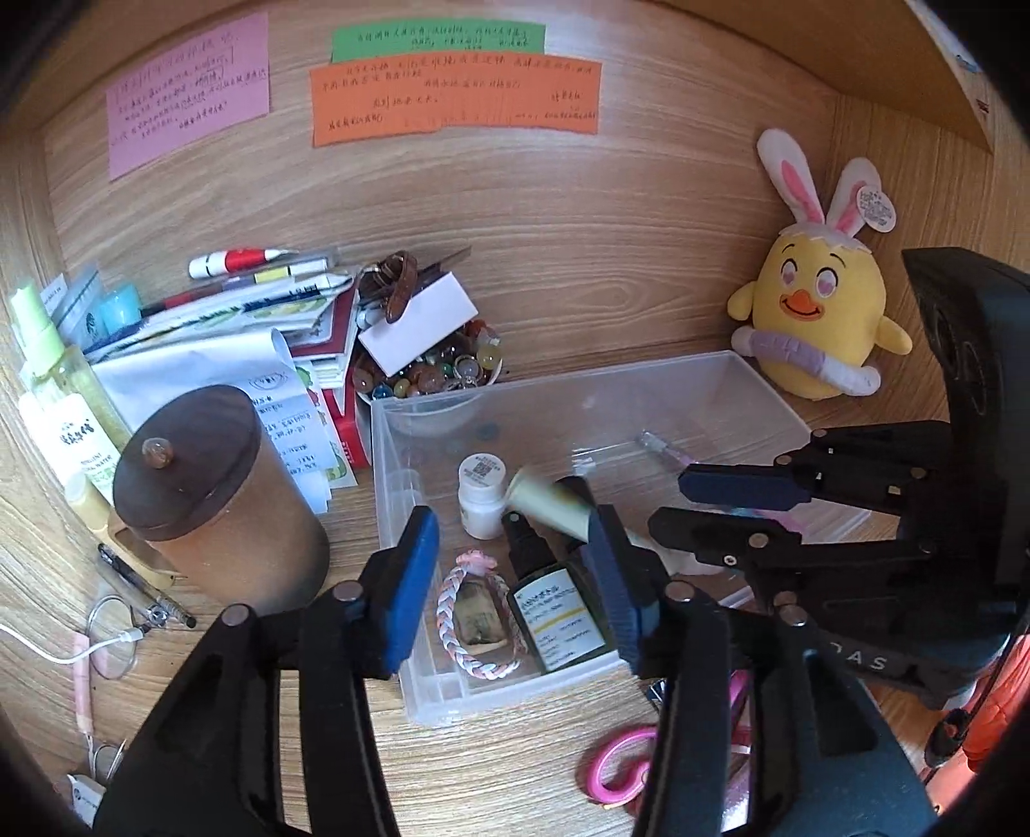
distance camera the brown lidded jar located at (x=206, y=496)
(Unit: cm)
11.5 cm
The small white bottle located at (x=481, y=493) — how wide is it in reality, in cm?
2.5 cm
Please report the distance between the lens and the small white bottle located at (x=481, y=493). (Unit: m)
0.199 m
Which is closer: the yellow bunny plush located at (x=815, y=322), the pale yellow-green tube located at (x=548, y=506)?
The pale yellow-green tube
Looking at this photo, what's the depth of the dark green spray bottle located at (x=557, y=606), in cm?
16.0 cm
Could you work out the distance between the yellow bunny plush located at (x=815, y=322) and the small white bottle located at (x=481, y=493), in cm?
32.5 cm
